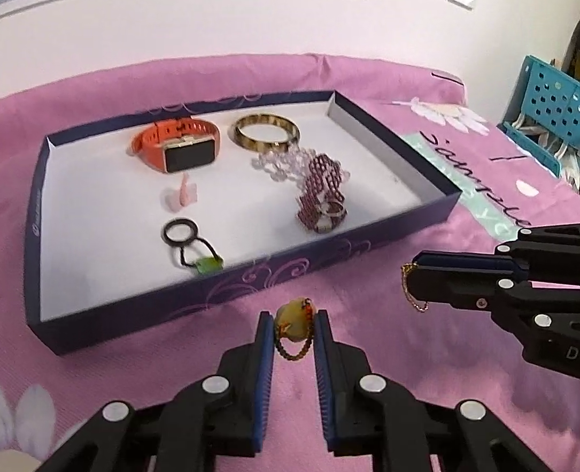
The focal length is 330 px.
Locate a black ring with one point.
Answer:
(180, 233)

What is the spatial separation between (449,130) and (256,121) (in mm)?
275

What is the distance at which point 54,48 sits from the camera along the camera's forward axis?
238mm

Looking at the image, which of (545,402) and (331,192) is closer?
(545,402)

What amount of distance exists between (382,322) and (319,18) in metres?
0.39

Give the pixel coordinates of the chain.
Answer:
(404,275)

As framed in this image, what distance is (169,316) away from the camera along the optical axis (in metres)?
0.15

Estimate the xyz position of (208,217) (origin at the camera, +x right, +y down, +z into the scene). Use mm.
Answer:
(-55, -12, 215)

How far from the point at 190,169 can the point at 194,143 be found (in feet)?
0.07

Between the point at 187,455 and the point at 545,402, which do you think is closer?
the point at 187,455

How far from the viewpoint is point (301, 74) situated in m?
0.39

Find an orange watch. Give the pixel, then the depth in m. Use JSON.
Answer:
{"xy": [177, 147], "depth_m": 0.229}

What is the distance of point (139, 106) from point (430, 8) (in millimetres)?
477

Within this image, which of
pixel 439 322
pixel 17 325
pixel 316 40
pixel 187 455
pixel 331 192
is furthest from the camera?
pixel 316 40

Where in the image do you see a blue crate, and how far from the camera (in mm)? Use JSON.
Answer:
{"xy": [551, 101], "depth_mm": 601}

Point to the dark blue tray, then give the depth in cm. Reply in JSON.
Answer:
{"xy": [236, 285], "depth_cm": 16.5}

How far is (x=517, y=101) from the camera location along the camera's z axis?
0.71m

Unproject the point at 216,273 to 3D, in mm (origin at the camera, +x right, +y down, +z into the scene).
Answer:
(-34, 17, 149)

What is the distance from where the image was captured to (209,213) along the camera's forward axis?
217mm

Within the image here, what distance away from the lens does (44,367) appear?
0.407ft

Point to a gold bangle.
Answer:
(266, 132)

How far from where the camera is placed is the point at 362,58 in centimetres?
43.9

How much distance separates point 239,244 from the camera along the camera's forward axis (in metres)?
0.20
